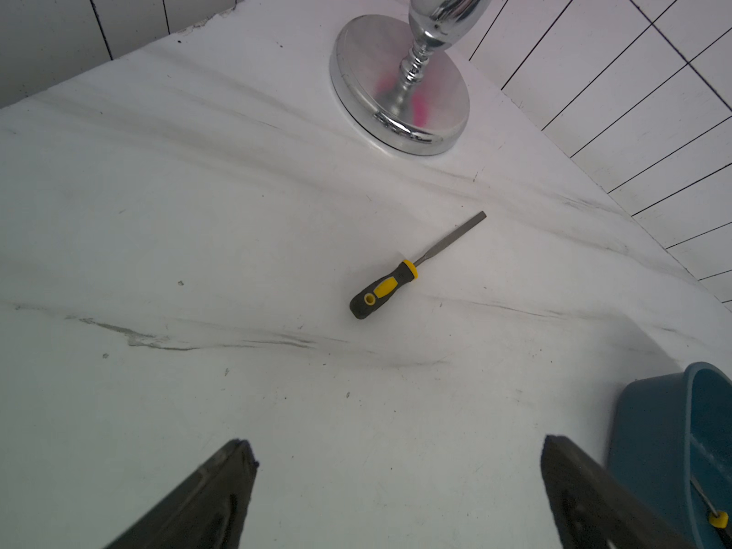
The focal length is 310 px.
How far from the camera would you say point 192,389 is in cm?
17.1

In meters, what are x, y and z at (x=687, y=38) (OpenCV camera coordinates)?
(0.334, -0.231, 0.298)

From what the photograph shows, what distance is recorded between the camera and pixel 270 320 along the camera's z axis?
0.648 ft

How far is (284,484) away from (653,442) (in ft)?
0.940

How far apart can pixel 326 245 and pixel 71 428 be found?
15.9 centimetres

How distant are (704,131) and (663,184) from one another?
2.73 inches

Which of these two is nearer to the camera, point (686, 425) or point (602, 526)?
point (602, 526)

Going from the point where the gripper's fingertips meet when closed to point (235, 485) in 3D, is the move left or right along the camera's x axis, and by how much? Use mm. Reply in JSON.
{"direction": "left", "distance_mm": 43}

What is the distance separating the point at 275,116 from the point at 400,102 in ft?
0.374

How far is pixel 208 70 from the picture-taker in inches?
9.53

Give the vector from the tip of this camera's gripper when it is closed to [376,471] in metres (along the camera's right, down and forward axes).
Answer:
(0.001, 0.064, 0.096)

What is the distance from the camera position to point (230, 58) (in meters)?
0.254

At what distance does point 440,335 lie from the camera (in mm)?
240

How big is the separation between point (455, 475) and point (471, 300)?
0.412ft

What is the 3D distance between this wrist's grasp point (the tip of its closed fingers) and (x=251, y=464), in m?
0.045

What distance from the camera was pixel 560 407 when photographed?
0.261 meters

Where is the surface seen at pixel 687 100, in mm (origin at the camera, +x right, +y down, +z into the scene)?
(365, -185, 326)

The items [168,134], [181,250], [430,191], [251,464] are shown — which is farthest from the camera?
[430,191]

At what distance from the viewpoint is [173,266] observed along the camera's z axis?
18.8 centimetres

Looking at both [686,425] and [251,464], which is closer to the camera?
[251,464]

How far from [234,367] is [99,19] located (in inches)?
9.51

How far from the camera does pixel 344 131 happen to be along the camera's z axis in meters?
0.274

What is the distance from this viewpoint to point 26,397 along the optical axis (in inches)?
5.87

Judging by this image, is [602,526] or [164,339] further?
[164,339]

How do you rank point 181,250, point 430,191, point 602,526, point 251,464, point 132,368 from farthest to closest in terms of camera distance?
1. point 430,191
2. point 181,250
3. point 132,368
4. point 251,464
5. point 602,526

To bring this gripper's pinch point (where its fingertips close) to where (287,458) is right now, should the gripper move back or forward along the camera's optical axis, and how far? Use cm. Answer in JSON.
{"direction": "forward", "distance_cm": 8.1}

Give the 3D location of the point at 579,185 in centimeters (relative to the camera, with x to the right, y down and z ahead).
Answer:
(29.2, -11.3, 40.1)
